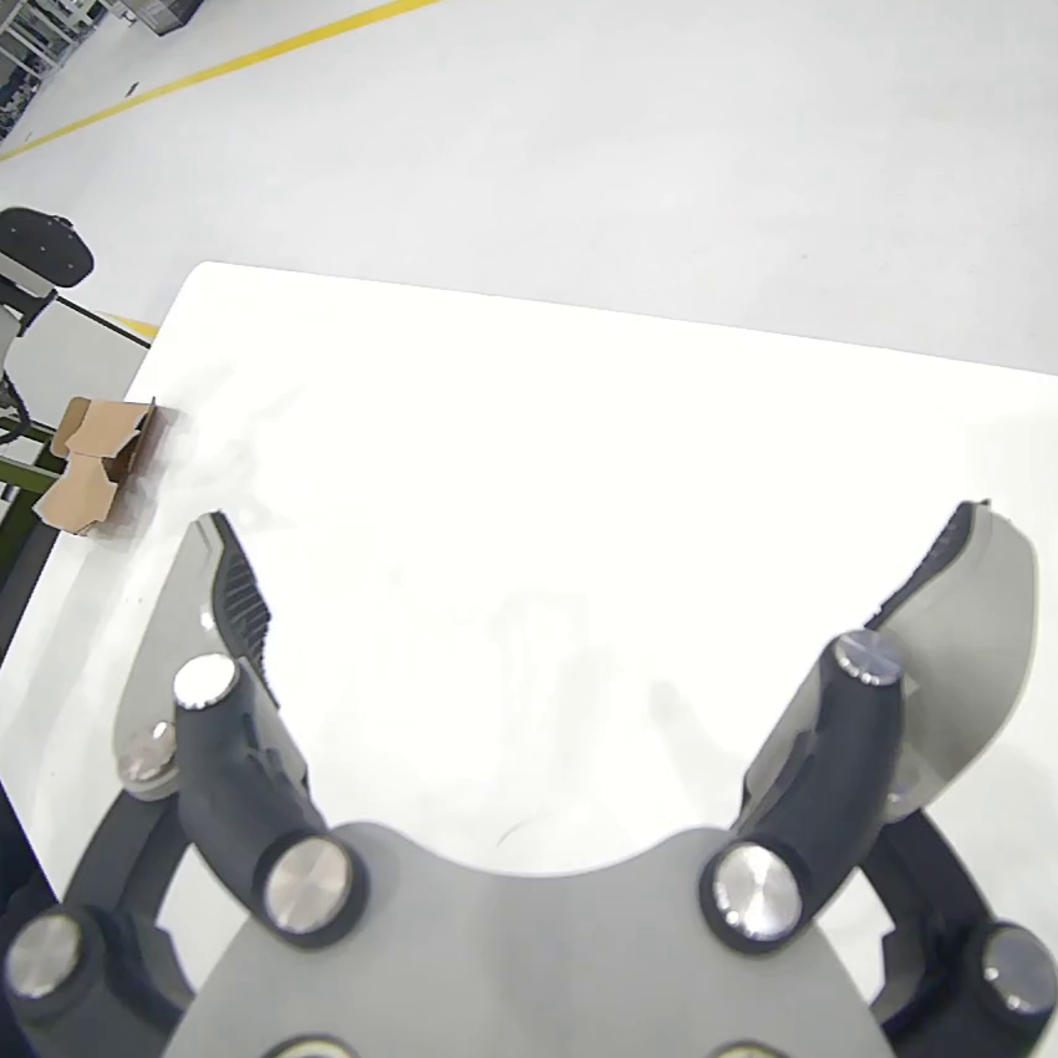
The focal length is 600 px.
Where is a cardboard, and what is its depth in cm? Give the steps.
Pixel: (97, 436)
Opposite edges: (63, 530), (112, 402)
Span in the image = √((112 - 63)² + (530 - 402)²) = 137 px
True span ≈ 14.4 cm
Distance from the camera = focal length × true span / span in the image = 600 × 14.4 / 137 = 63.1 cm
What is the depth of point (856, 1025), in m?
0.05
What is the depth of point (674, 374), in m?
0.34
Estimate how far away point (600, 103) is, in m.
1.42
